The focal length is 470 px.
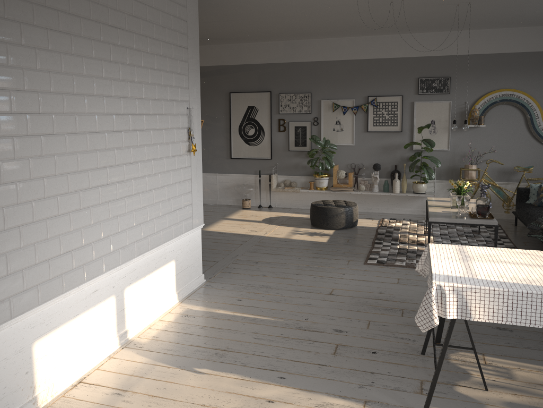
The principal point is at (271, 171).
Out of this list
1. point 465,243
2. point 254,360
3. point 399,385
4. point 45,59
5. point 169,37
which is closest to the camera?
point 45,59

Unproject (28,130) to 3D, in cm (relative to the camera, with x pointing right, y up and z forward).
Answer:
(-133, 23, 256)

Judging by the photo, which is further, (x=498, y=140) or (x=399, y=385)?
(x=498, y=140)

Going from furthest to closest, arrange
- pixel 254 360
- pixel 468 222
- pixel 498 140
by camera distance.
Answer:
pixel 498 140
pixel 468 222
pixel 254 360

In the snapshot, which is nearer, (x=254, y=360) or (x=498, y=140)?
(x=254, y=360)

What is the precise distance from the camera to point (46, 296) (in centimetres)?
271

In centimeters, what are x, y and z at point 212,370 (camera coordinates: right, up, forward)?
(-39, -130, 308)

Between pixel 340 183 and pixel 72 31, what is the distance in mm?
5925

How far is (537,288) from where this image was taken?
236 centimetres

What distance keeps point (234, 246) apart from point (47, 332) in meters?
3.43

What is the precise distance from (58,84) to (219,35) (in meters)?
5.32

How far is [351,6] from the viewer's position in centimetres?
579

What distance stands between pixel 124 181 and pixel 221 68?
18.6 ft

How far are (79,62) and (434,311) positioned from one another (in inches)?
99.2

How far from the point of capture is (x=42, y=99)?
2.64 meters

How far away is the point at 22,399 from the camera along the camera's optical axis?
2.59 m

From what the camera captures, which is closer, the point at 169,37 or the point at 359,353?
the point at 359,353

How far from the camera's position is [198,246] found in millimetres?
4644

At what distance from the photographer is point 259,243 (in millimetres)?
6188

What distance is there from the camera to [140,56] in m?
3.56

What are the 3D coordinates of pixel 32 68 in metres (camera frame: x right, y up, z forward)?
(-1.31, 0.57, 2.57)

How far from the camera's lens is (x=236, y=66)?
340 inches

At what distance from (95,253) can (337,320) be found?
6.45ft
